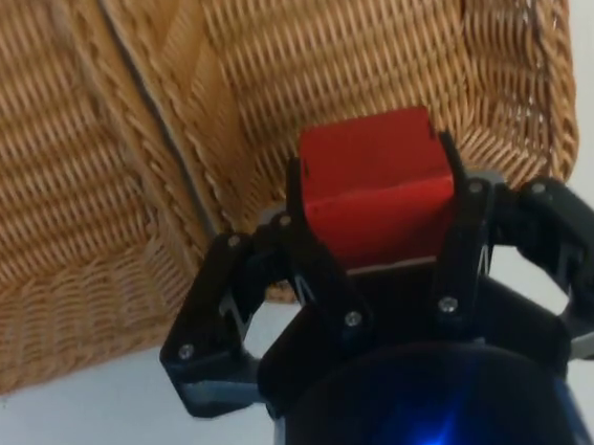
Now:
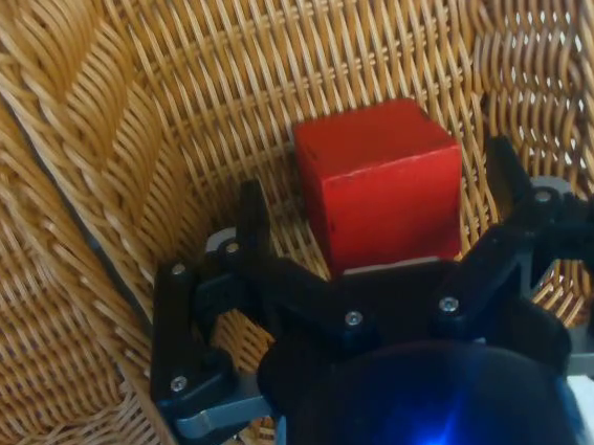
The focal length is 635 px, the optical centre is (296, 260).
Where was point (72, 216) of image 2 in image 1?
[111, 34]
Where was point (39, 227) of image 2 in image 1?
[85, 39]
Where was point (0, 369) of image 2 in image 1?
[48, 199]
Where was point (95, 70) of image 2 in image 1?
out of view
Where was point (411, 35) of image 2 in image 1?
out of view
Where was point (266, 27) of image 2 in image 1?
out of view
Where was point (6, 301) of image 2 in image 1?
[55, 135]
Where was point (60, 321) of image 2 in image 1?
[98, 158]
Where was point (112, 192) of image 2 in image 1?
[143, 14]
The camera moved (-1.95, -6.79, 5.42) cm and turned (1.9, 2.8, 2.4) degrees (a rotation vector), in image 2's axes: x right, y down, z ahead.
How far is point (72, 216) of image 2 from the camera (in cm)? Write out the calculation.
Match in image 1: (111, 34)
Lens distortion: small
Without the rotation = (111, 34) rotated by (-1.9, -2.8, -2.4) degrees = (70, 63)
Disparity in y = 63 - 216 = -153 px
Pixels from centre = 63 - 260 = -197 px
Depth = (focal length * move down - pixels from centre * move ahead) / disparity = (635 * (-6.79) - (-197) * 5.42) / (-153) = (-4311.65 - (-1067.74)) / (-153) = -3243.91 / (-153) = 21.2 cm
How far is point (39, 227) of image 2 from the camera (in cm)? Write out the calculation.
Match in image 1: (85, 39)
Lens distortion: small
Without the rotation = (85, 39) rotated by (-1.9, -2.8, -2.4) degrees = (44, 68)
Disparity in y = 68 - 227 = -159 px
Pixels from centre = 68 - 260 = -192 px
Depth = (focal length * move down - pixels from centre * move ahead) / disparity = (635 * (-6.79) - (-192) * 5.42) / (-159) = (-4311.65 - (-1040.64)) / (-159) = -3271.01 / (-159) = 20.6 cm
